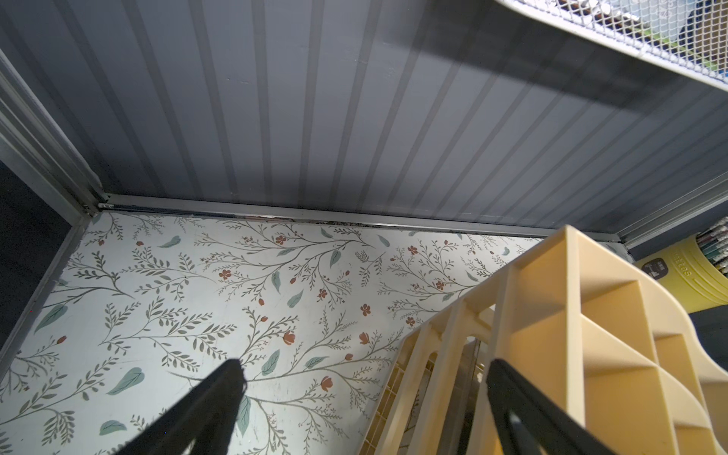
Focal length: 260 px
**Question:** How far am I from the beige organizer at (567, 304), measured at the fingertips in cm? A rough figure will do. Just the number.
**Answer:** 12

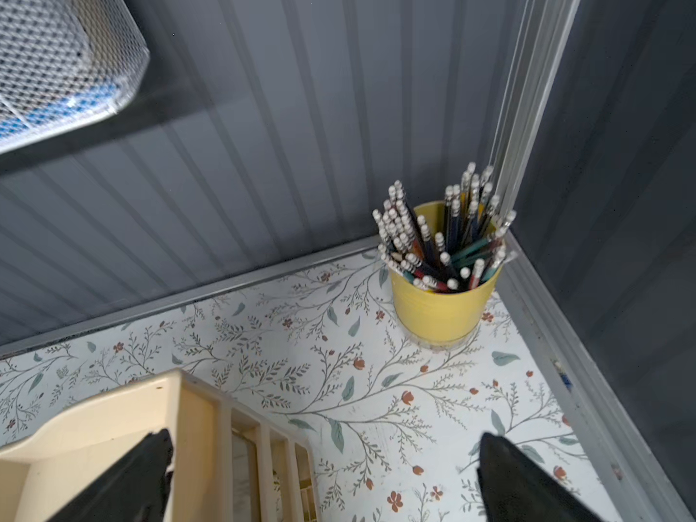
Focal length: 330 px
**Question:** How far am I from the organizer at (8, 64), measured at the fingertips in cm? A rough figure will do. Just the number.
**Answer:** 29

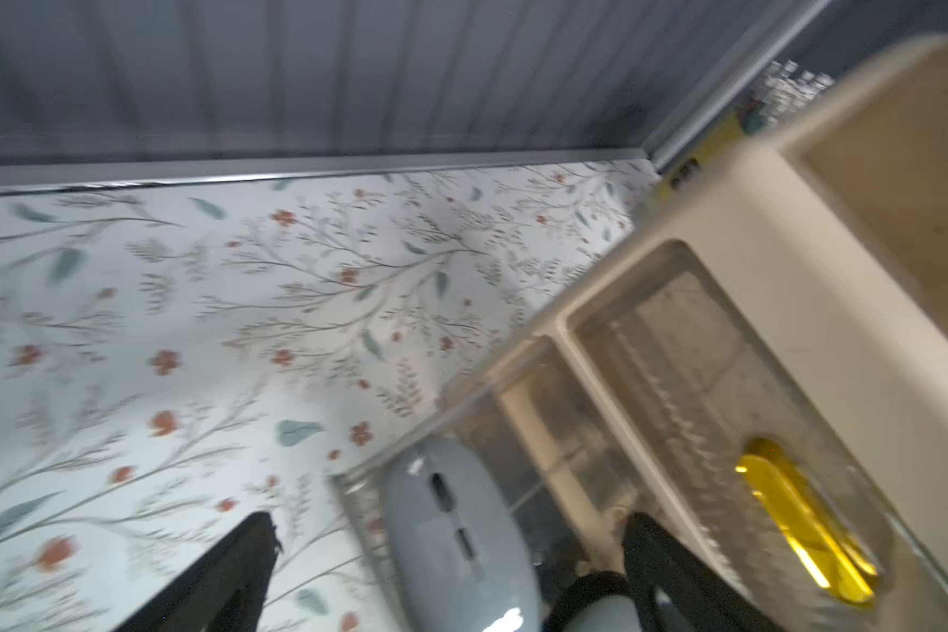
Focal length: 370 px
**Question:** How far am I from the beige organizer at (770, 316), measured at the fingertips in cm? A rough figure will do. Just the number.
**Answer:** 11

